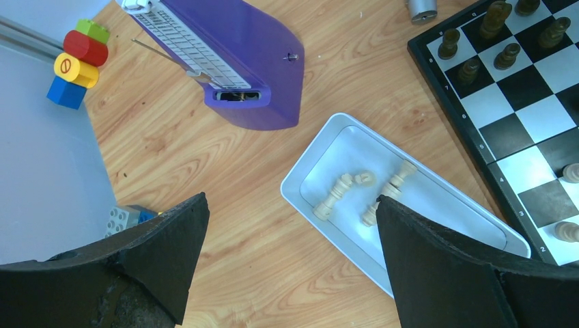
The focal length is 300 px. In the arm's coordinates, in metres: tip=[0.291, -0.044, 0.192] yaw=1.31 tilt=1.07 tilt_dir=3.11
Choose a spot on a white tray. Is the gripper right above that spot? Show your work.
White tray: pixel (348, 149)
Going straight down, the gripper lands at: (356, 205)
Offset right in the image ≈ -0.007 m
Offset up in the image ≈ 0.059 m
Image right, in the arm's axes = (cos(yaw), sin(yaw)) = (cos(1.31), sin(1.31)) = (0.258, 0.966)
Image up, in the arm's axes = (-sin(yaw), cos(yaw)) = (-0.966, 0.258)
Move = offset right * image right + offset up * image up = -0.007 * (0.258, 0.966) + 0.059 * (-0.966, 0.258) = (-0.059, 0.008) m
New position = tip + move = (0.291, -0.044) + (-0.059, 0.008) = (0.232, -0.036) m
Distance to move = sqrt((-0.059)^2 + 0.008^2) = 0.060 m
Lined up (within 0.02 m)? 0.060 >= 0.02, so no
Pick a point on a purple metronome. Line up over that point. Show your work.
Purple metronome: pixel (234, 48)
Going straight down, the gripper lands at: (356, 205)
Offset right in the image ≈ -0.074 m
Offset up in the image ≈ 0.125 m
Image right, in the arm's axes = (cos(yaw), sin(yaw)) = (cos(1.31), sin(1.31)) = (0.258, 0.966)
Image up, in the arm's axes = (-sin(yaw), cos(yaw)) = (-0.966, 0.258)
Move = offset right * image right + offset up * image up = -0.074 * (0.258, 0.966) + 0.125 * (-0.966, 0.258) = (-0.140, -0.039) m
New position = tip + move = (0.291, -0.044) + (-0.140, -0.039) = (0.151, -0.083) m
Distance to move = sqrt((-0.140)^2 + (-0.039)^2) = 0.145 m
Lined up to begin with (within 0.02 m)? 0.145 >= 0.02, so no
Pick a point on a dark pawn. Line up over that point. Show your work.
Dark pawn: pixel (505, 58)
Going straight down, the gripper lands at: (356, 205)
Offset right in the image ≈ 0.135 m
Offset up in the image ≈ 0.124 m
Image right, in the arm's axes = (cos(yaw), sin(yaw)) = (cos(1.31), sin(1.31)) = (0.258, 0.966)
Image up, in the arm's axes = (-sin(yaw), cos(yaw)) = (-0.966, 0.258)
Move = offset right * image right + offset up * image up = 0.135 * (0.258, 0.966) + 0.124 * (-0.966, 0.258) = (-0.085, 0.162) m
New position = tip + move = (0.291, -0.044) + (-0.085, 0.162) = (0.206, 0.118) m
Distance to move = sqrt((-0.085)^2 + 0.162^2) = 0.183 m
Lined up to begin with (within 0.02 m)? 0.183 >= 0.02, so no
